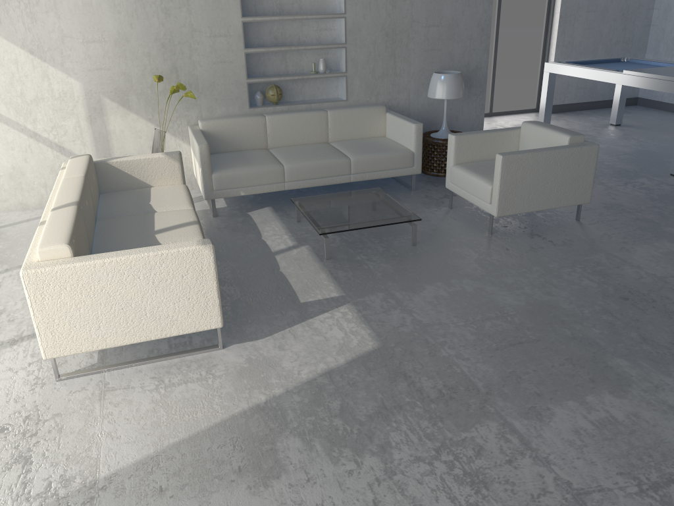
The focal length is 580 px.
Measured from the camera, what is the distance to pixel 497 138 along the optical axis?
15.1ft

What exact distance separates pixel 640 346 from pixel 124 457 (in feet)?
7.88

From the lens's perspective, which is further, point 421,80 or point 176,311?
point 421,80

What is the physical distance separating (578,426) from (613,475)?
26cm

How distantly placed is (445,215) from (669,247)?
1553mm

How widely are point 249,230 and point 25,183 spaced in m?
2.06

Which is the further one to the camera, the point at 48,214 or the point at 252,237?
the point at 252,237

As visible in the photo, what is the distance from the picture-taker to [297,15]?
16.6 ft

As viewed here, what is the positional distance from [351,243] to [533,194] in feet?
4.32

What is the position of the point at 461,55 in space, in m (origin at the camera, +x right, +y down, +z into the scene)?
(1.22, -1.93, 5.69)

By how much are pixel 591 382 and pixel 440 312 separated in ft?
2.82

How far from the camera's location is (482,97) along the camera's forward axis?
5.94 metres

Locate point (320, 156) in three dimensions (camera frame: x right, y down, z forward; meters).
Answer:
(-0.13, -0.80, 4.85)

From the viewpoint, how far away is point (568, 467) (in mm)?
2142

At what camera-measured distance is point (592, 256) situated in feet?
12.5

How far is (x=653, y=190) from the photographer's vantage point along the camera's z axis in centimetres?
502

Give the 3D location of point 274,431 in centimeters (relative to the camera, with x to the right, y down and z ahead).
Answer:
(-25, 72, 236)

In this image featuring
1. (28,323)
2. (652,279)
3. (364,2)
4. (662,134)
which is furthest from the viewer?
(662,134)

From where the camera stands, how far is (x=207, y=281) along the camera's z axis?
2.69 meters

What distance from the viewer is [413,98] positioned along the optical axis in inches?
225

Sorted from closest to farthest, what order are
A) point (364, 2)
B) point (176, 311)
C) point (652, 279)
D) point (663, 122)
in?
1. point (176, 311)
2. point (652, 279)
3. point (364, 2)
4. point (663, 122)

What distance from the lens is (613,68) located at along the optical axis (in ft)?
20.8

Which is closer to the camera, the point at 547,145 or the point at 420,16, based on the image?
the point at 547,145
